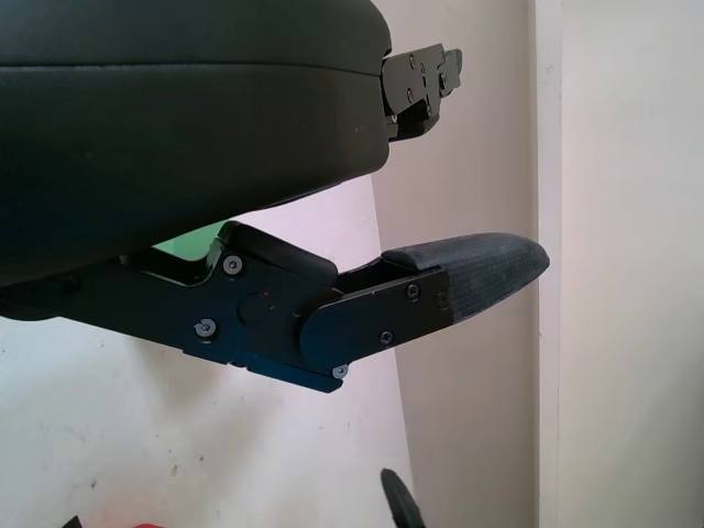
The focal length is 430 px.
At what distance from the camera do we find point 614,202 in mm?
548

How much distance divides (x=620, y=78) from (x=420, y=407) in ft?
1.786

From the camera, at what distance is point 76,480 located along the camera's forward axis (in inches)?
7.68

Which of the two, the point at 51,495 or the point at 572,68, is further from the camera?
the point at 572,68

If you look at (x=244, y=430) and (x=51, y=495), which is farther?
(x=244, y=430)

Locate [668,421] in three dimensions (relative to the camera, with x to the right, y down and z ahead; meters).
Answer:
(0.459, 0.234, 0.618)

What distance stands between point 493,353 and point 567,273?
0.522ft

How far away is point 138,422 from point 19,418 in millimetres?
63

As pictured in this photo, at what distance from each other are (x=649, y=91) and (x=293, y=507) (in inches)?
23.24

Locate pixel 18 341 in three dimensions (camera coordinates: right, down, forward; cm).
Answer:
(-13.6, 3.3, 17.5)

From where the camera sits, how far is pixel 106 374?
0.212 meters

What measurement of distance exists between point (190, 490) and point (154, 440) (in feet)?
0.156

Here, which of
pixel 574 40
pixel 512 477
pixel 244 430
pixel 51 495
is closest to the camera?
pixel 51 495

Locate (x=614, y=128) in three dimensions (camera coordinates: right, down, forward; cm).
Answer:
(32.2, -16.1, 52.2)

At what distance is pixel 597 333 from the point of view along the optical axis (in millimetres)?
608

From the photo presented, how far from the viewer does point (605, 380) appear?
2.055ft

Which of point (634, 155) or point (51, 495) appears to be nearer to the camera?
point (51, 495)

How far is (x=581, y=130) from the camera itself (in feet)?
1.746

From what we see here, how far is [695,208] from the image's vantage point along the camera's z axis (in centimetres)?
52.4

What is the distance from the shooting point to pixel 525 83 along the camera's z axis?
516 millimetres

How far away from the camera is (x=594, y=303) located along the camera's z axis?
1.950 ft

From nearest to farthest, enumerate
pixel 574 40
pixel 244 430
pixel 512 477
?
1. pixel 244 430
2. pixel 574 40
3. pixel 512 477

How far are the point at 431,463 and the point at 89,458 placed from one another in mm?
657
